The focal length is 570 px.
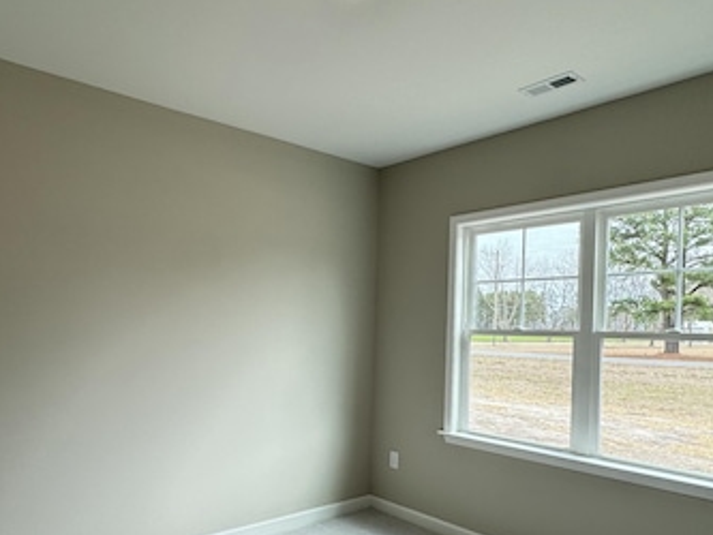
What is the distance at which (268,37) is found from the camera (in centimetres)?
253

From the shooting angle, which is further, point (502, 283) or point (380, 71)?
point (502, 283)

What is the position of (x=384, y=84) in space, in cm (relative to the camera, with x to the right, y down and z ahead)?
(13, -88, 296)

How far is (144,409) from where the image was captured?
3003mm

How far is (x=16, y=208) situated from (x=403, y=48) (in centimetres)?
194

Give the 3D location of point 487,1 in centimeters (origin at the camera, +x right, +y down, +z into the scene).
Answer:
(48, -96, 225)

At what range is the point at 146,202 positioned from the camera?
3134 mm

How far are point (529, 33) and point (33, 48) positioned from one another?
84.9 inches

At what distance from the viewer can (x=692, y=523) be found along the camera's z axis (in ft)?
8.33

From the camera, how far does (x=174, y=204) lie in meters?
3.25

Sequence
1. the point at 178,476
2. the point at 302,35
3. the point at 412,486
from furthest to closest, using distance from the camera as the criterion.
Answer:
the point at 412,486 → the point at 178,476 → the point at 302,35

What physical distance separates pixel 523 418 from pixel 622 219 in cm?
126

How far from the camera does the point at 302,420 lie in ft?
12.4

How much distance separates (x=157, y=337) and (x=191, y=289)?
1.13 ft

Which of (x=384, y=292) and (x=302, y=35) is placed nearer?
(x=302, y=35)

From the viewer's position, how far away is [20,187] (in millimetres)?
2710

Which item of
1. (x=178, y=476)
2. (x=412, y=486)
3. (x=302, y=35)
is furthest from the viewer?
(x=412, y=486)

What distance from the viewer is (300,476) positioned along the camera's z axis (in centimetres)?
372

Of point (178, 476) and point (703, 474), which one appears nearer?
point (703, 474)

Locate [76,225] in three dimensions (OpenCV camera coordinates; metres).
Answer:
(-1.42, -0.19, 2.86)

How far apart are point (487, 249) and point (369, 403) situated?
1.44 metres

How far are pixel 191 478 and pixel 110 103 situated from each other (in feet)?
6.92

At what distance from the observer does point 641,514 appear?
2.71m
